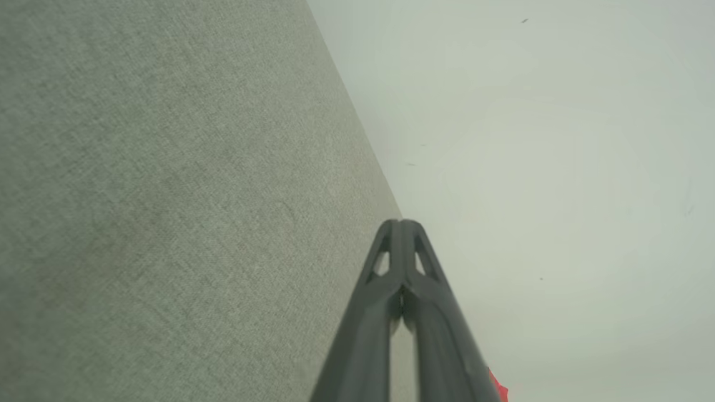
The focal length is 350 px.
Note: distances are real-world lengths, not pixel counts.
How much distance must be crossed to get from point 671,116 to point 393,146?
1.547 ft

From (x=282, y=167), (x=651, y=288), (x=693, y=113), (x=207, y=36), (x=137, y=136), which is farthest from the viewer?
(x=651, y=288)

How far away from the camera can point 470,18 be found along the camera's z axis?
1.643 feet

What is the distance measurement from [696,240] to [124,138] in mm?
941

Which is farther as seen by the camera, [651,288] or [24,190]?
[651,288]

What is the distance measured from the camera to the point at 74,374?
0.12 metres

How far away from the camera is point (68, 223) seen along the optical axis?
4.96 inches

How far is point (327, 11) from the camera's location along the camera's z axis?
1.741 ft

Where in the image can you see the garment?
(501, 391)

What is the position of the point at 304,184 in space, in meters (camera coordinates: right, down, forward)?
(-0.038, -0.012, 0.257)

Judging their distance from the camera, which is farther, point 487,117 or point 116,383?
point 487,117

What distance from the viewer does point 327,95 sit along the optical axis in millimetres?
344

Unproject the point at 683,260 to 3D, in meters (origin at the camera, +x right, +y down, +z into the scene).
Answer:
(0.698, 0.129, 0.675)

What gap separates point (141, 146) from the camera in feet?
0.51

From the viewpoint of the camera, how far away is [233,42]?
8.74 inches

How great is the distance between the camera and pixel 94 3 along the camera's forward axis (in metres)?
0.15

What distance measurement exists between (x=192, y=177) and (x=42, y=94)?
0.06 m

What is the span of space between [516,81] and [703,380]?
1089 millimetres
